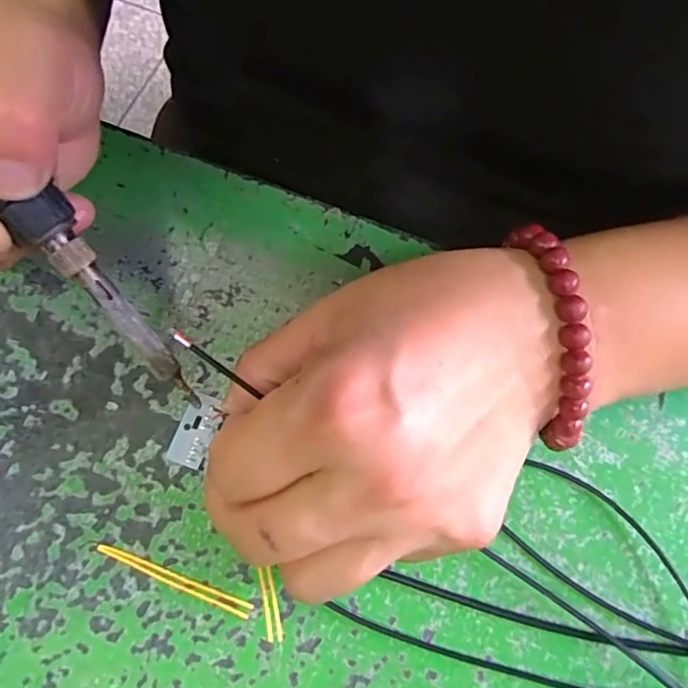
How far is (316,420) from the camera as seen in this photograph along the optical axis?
0.137 m

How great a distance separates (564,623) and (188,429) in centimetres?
13.7

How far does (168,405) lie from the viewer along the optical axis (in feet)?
0.660

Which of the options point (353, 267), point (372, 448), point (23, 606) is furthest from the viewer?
point (353, 267)

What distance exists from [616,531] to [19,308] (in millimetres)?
225

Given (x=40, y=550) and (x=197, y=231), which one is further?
(x=197, y=231)

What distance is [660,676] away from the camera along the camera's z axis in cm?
17.5

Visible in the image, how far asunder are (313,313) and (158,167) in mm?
106

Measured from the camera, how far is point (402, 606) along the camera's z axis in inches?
7.10

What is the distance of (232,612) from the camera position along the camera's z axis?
0.179 meters

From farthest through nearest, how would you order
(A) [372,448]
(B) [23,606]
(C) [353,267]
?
(C) [353,267] > (B) [23,606] > (A) [372,448]

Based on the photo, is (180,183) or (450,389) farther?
(180,183)

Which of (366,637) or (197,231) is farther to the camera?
(197,231)

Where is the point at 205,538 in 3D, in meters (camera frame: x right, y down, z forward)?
(-0.045, 0.063, 0.186)

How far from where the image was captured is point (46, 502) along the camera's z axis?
0.188 m

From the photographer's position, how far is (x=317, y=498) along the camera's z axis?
144 mm

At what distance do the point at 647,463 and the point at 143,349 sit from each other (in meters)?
0.174

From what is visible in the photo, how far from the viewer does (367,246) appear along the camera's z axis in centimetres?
22.5

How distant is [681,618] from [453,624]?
72mm

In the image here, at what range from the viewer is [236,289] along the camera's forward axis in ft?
0.707

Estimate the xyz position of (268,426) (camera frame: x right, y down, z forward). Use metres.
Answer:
(-0.019, 0.021, 0.145)

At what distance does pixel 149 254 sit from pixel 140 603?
123mm

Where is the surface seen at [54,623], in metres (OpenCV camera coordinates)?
(-0.089, 0.086, 0.176)
